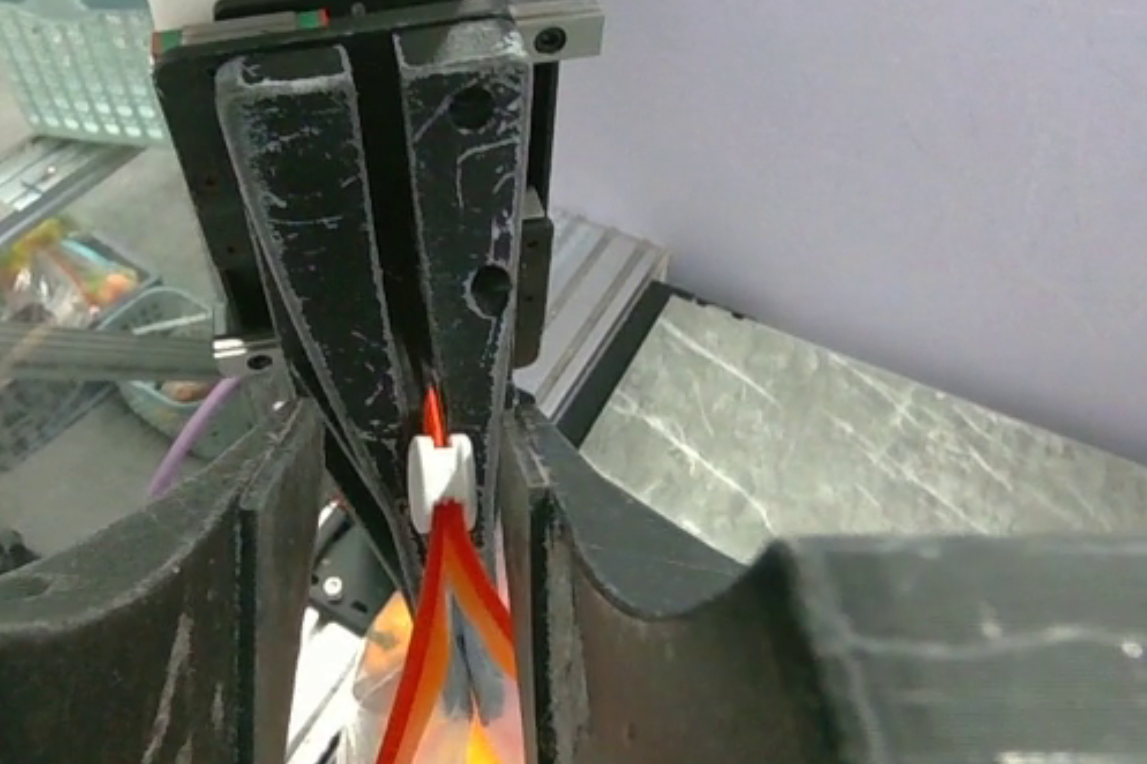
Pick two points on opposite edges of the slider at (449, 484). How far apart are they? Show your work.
Actual size ≈ 1.2 cm
Endpoints: (407, 484), (474, 484)
Size in the image = 474 − 407 = 67 px
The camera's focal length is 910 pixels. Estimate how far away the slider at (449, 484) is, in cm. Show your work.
Distance from the camera = focal length × actual size ÷ size in the image = 910 × 1.2 ÷ 67 = 16.3 cm
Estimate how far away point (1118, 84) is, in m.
0.490
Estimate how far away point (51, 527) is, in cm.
59.6
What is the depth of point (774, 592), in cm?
3.4
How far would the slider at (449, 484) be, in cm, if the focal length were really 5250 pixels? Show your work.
Distance from the camera = focal length × actual size ÷ size in the image = 5250 × 1.2 ÷ 67 = 94.0 cm
